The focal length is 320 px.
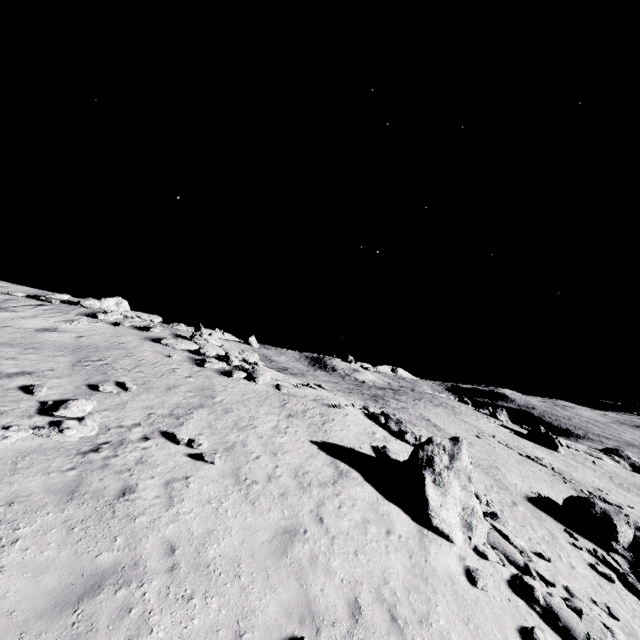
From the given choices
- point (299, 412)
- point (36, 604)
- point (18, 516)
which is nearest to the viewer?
point (36, 604)

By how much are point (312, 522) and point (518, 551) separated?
8805 millimetres

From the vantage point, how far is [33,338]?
14.2 m

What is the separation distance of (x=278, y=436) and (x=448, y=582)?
23.7ft

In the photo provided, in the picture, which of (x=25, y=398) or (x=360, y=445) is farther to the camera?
(x=360, y=445)

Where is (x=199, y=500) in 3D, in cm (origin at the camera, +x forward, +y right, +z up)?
(838, -315, -472)

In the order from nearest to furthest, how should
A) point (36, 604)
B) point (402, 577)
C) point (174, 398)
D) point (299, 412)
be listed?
1. point (36, 604)
2. point (402, 577)
3. point (174, 398)
4. point (299, 412)

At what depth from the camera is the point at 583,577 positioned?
13.3 m

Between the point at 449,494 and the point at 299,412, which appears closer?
the point at 449,494

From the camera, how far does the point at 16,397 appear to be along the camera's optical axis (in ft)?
32.8

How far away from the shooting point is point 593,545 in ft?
57.7

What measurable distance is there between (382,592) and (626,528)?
1996cm

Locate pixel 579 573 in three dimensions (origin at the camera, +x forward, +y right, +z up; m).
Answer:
(13.48, 10.93, -10.68)

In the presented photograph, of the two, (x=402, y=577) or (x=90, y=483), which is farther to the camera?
(x=402, y=577)

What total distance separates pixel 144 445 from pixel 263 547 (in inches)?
190

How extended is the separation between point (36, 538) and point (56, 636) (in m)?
2.03

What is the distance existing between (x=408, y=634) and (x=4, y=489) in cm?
926

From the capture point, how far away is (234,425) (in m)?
12.8

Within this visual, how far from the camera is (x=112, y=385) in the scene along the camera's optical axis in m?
12.6

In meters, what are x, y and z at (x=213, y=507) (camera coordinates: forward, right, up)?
(8.32, -2.77, -4.88)

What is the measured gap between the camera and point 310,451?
12.8 meters

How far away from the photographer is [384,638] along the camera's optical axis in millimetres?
6668

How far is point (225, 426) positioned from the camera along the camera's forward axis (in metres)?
12.5
